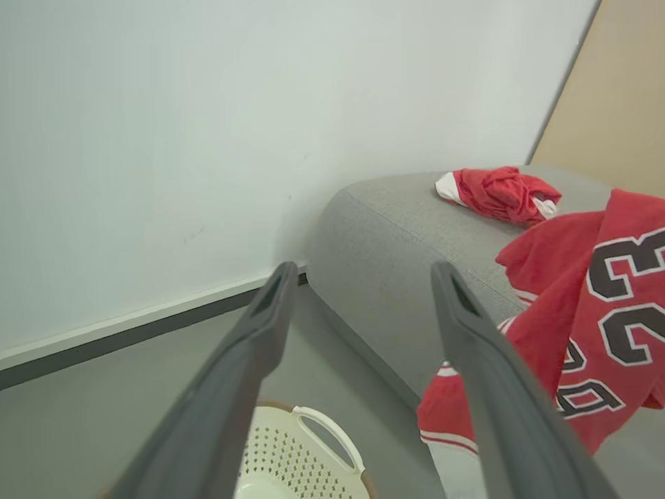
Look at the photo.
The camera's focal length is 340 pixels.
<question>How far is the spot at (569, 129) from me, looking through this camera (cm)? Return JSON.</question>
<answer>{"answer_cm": 120.2}</answer>
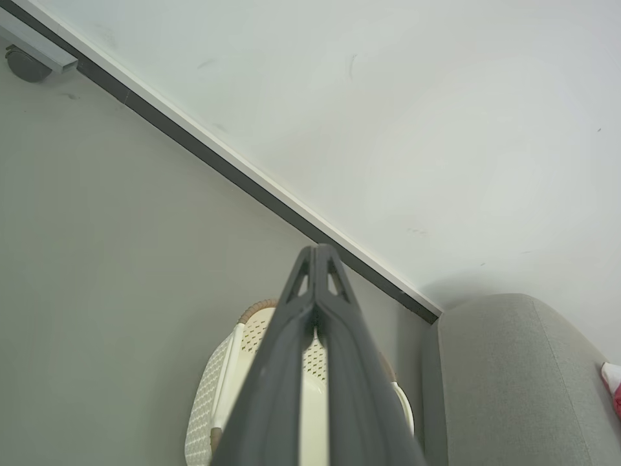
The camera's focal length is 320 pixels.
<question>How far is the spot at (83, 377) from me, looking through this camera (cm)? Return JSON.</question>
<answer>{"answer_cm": 38.2}</answer>
